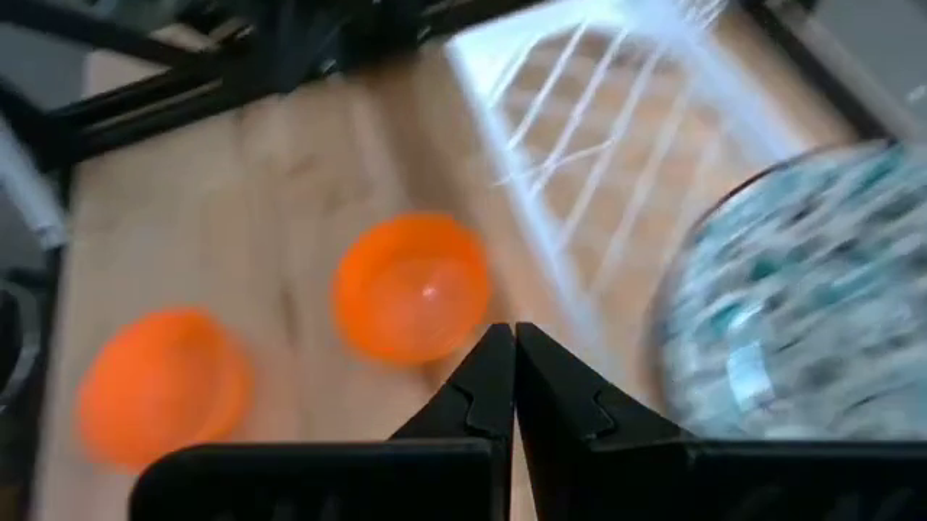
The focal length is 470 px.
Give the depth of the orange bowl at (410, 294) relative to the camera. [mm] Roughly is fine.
394 mm
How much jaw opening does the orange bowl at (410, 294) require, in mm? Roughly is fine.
118 mm
